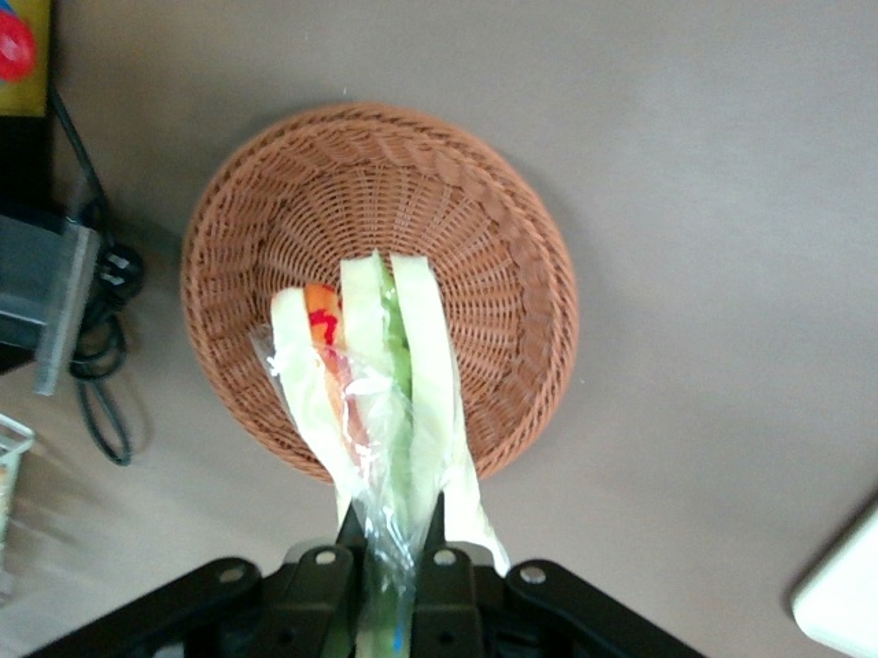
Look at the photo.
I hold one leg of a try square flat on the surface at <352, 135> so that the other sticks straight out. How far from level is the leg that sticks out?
approximately 30°

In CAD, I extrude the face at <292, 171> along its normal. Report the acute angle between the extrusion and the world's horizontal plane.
approximately 27°

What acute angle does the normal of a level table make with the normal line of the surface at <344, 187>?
approximately 5°

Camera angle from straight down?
approximately 23°

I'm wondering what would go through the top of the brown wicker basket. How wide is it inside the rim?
approximately 10.5 in

